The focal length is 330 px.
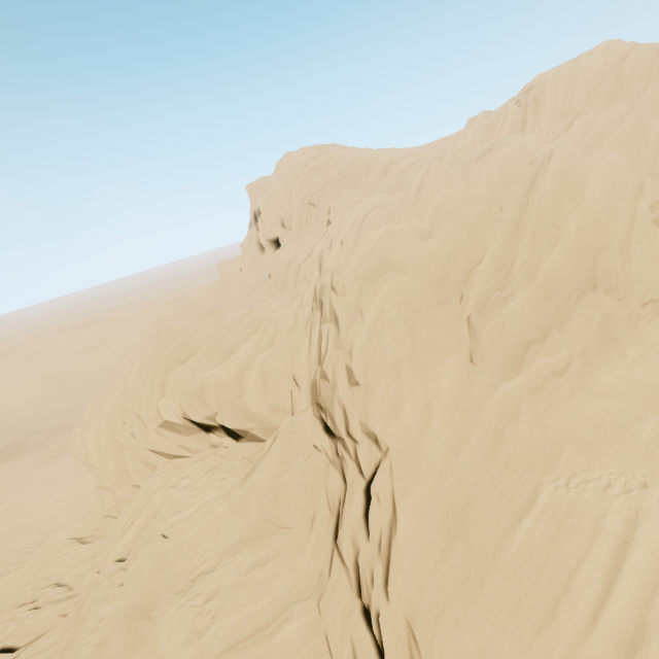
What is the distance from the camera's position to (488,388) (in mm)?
9117

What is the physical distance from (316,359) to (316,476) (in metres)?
4.38

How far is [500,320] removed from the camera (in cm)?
992

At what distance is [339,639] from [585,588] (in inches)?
270

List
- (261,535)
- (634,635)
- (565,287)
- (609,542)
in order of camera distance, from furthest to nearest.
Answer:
(261,535), (565,287), (609,542), (634,635)

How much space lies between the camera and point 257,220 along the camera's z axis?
2461cm

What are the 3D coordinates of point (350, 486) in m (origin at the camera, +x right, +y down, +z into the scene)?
(0.68, 5.07, 10.65)

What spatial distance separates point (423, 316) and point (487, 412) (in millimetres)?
3271

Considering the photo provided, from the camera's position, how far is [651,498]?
6.93 m

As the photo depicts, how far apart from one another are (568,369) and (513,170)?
8183 mm

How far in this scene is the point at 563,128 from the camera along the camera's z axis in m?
14.3

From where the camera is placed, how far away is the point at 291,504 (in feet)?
40.5

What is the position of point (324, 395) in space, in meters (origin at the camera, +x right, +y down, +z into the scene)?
(-0.15, 2.20, 10.93)

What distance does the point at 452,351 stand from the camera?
32.7 ft

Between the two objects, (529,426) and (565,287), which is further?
(565,287)

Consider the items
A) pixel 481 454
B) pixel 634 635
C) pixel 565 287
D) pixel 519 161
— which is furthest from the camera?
pixel 519 161

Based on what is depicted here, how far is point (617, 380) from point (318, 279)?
9.60 meters

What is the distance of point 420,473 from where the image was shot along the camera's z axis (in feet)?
27.8

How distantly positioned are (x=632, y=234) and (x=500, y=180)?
485 cm

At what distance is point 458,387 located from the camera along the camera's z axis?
9492mm

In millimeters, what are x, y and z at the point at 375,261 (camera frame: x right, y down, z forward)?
(1387, -2073, 9977)

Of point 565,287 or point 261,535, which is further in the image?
point 261,535
